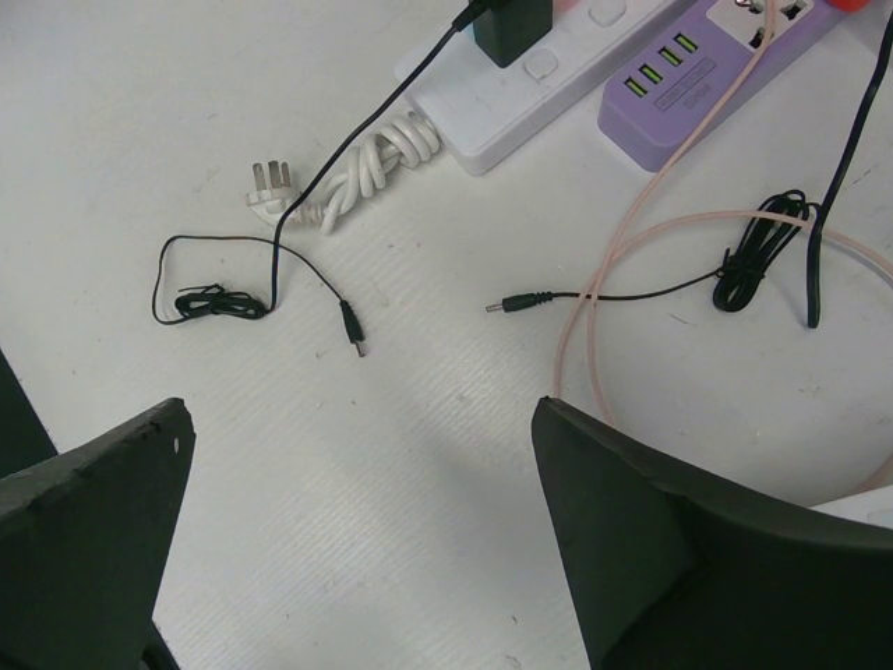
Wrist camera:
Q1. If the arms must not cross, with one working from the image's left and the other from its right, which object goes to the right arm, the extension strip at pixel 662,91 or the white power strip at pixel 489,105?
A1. the extension strip

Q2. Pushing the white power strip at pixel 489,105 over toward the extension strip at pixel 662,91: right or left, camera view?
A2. right

